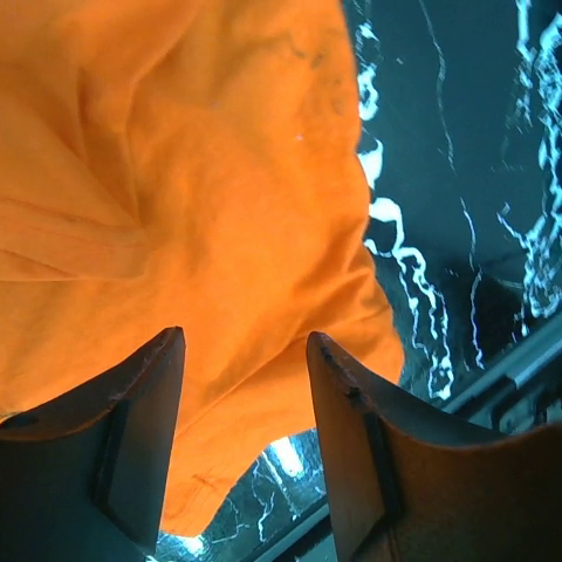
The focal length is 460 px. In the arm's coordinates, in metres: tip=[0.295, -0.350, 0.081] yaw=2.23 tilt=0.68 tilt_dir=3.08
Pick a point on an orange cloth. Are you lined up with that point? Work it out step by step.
Orange cloth: pixel (107, 172)
Where the gripper would land if it went straight down: (180, 283)
Gap right in the image ≈ -0.027 m
Gap up in the image ≈ 0.050 m
Image right, in the arm's axes = (cos(yaw), sin(yaw)) = (cos(2.23), sin(2.23)) = (-0.612, 0.790)
Image up, in the arm's axes = (-sin(yaw), cos(yaw)) = (-0.790, -0.612)
Move = gap right · image right + gap up · image up = -0.027 · (-0.612, 0.790) + 0.050 · (-0.790, -0.612) = (-0.023, -0.052) m
Goal = tip + move = (0.295, -0.350) + (-0.023, -0.052) = (0.272, -0.402) m
Distance to move = √((-0.023)² + (-0.052)²) = 0.057 m
Lined up (within 0.02 m)? 0.057 ≥ 0.02, so no
